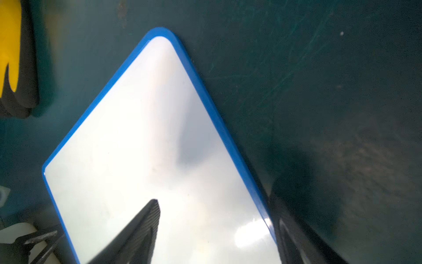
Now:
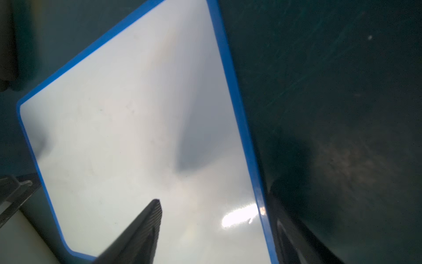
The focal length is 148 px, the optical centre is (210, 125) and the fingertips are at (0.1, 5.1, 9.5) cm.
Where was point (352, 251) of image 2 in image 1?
[358, 246]
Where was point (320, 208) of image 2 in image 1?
[320, 202]
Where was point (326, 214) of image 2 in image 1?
[327, 208]
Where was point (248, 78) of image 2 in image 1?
[238, 82]
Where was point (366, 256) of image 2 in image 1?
[373, 250]
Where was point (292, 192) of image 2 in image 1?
[293, 189]
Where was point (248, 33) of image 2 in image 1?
[234, 43]
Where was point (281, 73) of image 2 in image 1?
[266, 75]
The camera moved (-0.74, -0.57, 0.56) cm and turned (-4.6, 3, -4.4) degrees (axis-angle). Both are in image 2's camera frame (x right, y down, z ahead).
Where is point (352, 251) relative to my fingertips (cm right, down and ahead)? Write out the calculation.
In image 1: (358, 246)
Lens distortion: small
With the camera's turn undone = (358, 246) rotated by (4.6, -3, 4.4) degrees = (327, 232)
Shift in x = 327 - 352 = -25 px
Pixels from centre = 327 - 210 = 117 px
Depth = (focal length × move right - pixels from centre × move ahead) / shift = (148 × (-0.74) - 117 × 0.56) / (-25) = (-109.52 - 65.52) / (-25) = -175.04 / (-25) = 7.0 cm
Right of the camera ≈ 6.8 cm
Down from the camera ≈ 5.6 cm
Offset = (right, down, depth) - fingertips = (6.8, 5.6, 7.0) - (0.1, 5.1, 9.5) = (6.7, 0.5, -2.5) cm
Would the fingertips close on that exact spot? no
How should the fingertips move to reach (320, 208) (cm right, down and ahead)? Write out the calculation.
In image 1: (320, 202)
Lens distortion: small
With the camera's turn undone = (320, 202) rotated by (4.6, -3, 4.4) degrees = (299, 192)
Shift in x = 299 - 320 = -21 px
Pixels from centre = 299 - 210 = 89 px
Depth = (focal length × move right - pixels from centre × move ahead) / shift = (148 × (-0.74) - 89 × 0.56) / (-21) = (-109.52 - 49.84) / (-21) = -159.36 / (-21) = 7.6 cm
Right of the camera ≈ 5.7 cm
Down from the camera ≈ 4.0 cm
Offset = (right, down, depth) - fingertips = (5.7, 4.0, 7.6) - (0.1, 5.1, 9.5) = (5.6, -1.1, -1.9) cm
Would the fingertips close on that exact spot? no
